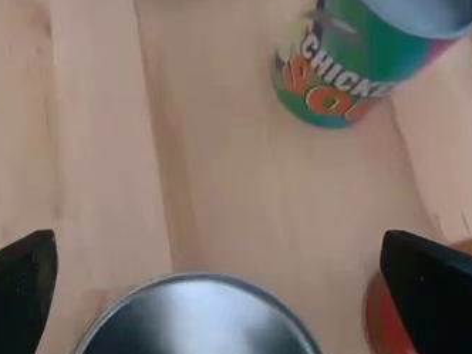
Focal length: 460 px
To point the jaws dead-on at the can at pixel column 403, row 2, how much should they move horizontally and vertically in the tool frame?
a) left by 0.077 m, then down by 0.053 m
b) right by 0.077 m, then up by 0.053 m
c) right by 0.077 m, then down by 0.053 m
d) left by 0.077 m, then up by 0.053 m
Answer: b
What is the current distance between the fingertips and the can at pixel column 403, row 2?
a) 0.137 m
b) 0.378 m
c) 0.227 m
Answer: a
